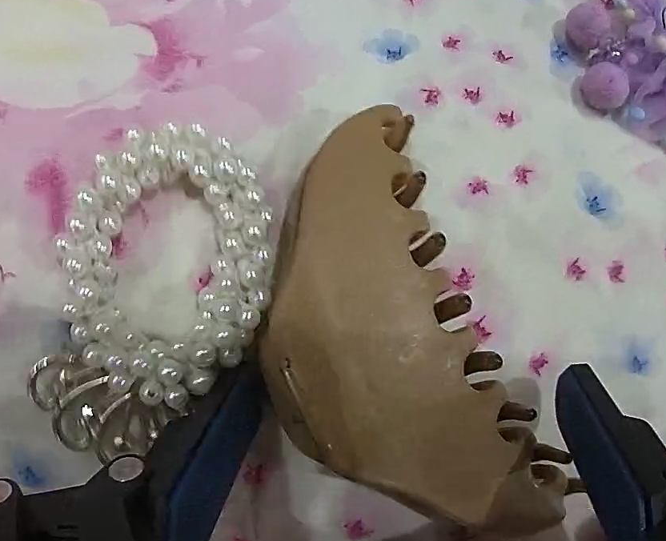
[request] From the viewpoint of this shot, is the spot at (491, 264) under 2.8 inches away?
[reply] No
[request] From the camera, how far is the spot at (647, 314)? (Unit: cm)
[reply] 13.4 centimetres
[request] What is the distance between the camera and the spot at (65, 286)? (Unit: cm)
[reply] 10.7 centimetres
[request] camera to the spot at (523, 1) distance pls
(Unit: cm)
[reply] 14.6 centimetres
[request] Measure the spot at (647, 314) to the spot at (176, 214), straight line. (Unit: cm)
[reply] 14.2 centimetres
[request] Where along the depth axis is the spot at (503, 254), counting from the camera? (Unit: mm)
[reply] 132 millimetres
